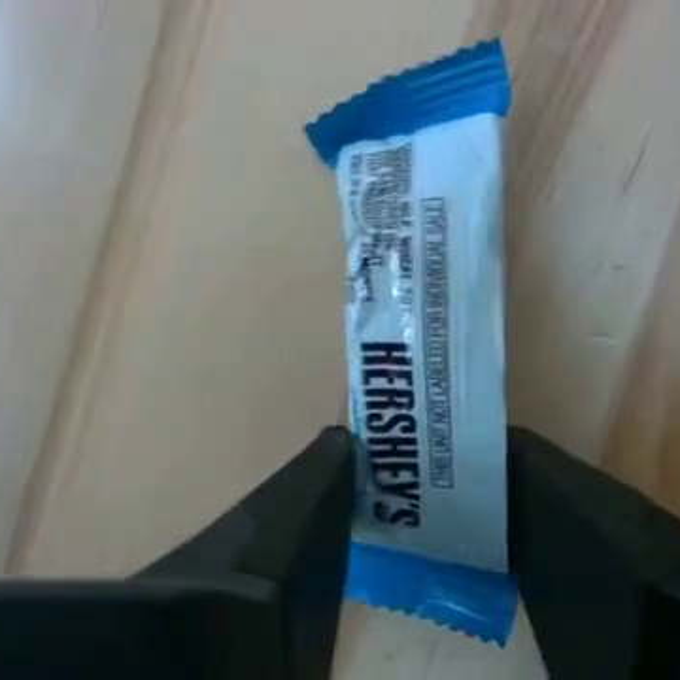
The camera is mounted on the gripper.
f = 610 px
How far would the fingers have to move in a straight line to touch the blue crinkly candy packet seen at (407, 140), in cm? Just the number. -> 5.4
